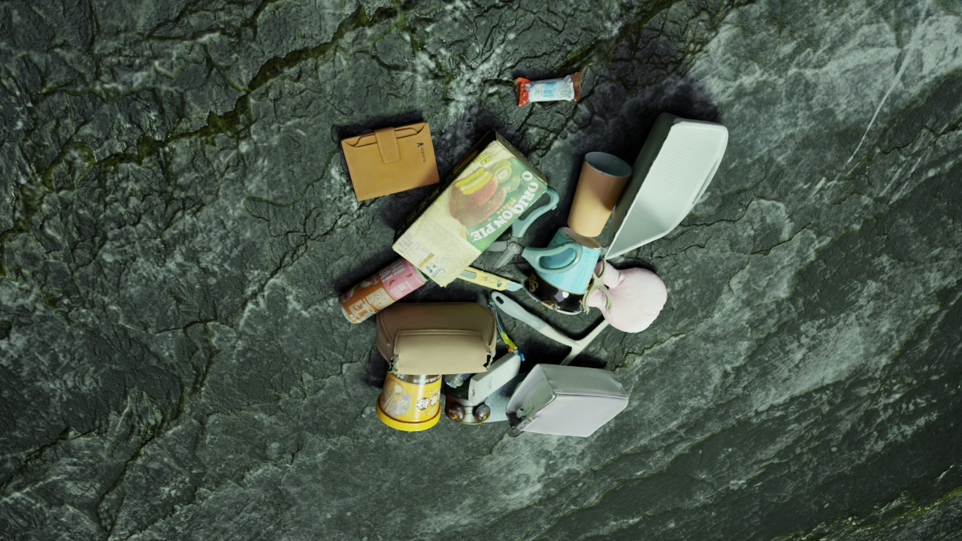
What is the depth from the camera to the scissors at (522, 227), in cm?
112.6
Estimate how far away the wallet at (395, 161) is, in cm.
103.2
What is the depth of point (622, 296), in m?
1.22
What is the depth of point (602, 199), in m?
1.07
